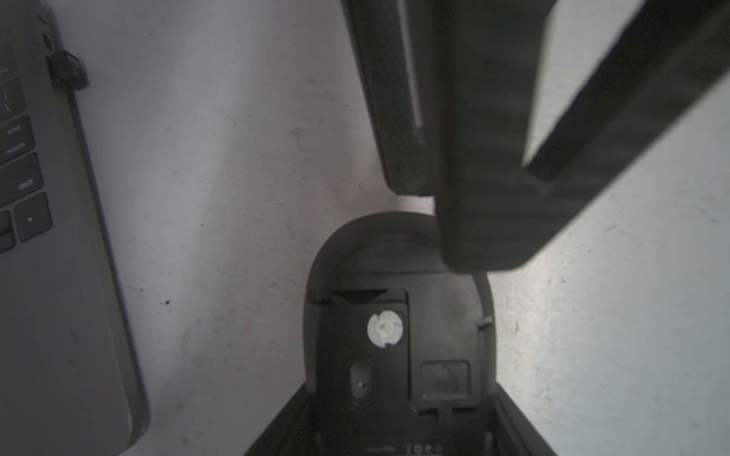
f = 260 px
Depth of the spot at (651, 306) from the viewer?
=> 0.096 m
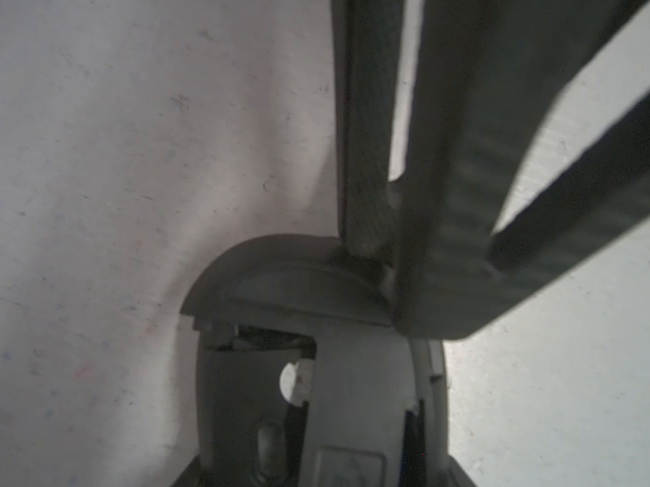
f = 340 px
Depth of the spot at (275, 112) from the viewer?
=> 0.111 m
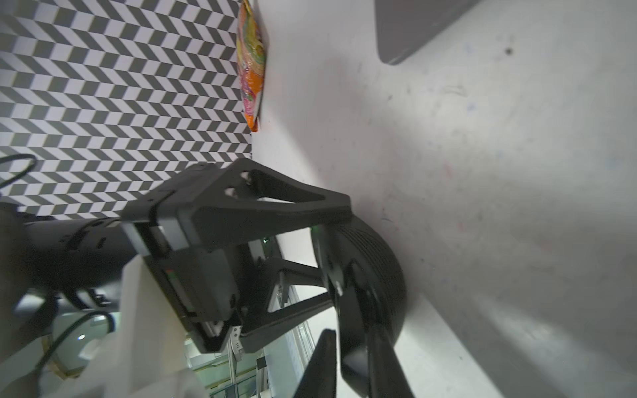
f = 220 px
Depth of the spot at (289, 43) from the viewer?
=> 0.223 m
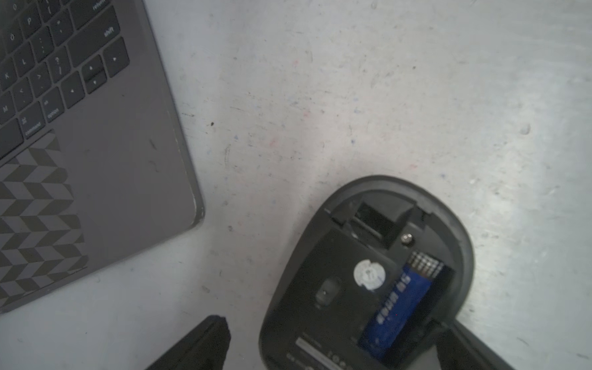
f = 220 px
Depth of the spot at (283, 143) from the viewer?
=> 0.112 m
